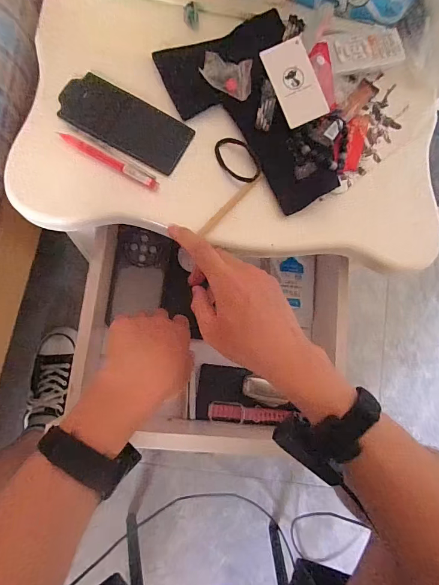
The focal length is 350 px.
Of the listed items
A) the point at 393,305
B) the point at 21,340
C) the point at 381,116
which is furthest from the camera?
the point at 393,305

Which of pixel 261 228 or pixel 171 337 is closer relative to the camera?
pixel 171 337

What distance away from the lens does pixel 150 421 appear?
463 millimetres

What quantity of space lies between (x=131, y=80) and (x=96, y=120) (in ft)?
0.221

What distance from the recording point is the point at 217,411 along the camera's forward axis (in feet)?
1.592

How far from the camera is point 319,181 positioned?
40.1 cm

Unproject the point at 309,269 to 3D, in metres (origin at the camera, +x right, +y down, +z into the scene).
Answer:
(0.143, -0.036, 0.551)

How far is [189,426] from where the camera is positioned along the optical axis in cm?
47.7

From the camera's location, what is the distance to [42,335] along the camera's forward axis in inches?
30.37

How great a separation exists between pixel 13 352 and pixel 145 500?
0.429 meters

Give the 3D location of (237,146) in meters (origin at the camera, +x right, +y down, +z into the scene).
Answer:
(0.021, -0.171, 0.411)

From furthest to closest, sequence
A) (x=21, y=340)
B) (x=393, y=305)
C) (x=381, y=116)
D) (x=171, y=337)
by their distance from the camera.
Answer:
(x=393, y=305), (x=21, y=340), (x=381, y=116), (x=171, y=337)

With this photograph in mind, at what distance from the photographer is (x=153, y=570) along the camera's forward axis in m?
0.745

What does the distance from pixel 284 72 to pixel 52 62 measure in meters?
0.261

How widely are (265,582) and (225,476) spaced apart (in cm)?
23.0

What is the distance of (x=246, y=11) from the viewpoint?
1.434ft

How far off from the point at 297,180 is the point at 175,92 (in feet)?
0.589

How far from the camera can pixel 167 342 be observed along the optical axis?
1.107 feet

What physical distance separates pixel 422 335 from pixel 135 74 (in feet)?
3.065

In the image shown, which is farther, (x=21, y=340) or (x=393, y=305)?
(x=393, y=305)

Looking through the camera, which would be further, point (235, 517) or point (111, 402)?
point (235, 517)

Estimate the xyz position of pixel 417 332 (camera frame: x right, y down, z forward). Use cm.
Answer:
(54.8, 11.0, 95.4)

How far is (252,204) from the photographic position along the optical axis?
402 millimetres
